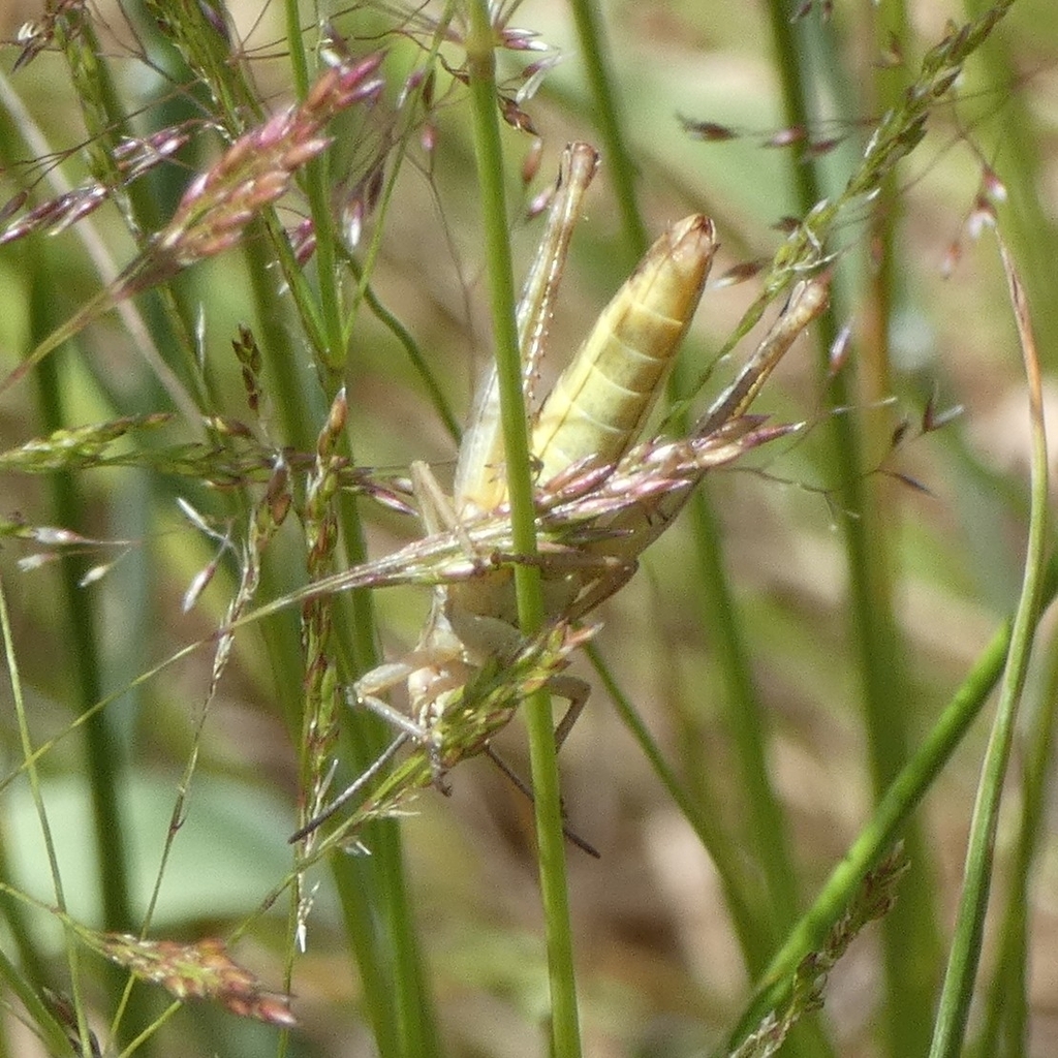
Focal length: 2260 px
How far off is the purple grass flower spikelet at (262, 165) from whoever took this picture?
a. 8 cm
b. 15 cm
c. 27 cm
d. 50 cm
a. 8 cm
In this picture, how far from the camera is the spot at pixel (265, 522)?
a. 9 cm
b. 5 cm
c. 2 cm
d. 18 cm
a. 9 cm
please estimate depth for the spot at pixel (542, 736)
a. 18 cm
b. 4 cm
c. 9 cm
c. 9 cm
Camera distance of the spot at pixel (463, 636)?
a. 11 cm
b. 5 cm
a. 11 cm
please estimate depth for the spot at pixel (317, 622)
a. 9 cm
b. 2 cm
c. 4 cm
a. 9 cm
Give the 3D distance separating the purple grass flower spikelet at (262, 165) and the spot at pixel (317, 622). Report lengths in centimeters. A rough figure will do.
2 cm
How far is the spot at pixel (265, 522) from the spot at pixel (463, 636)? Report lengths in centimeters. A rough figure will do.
2 cm
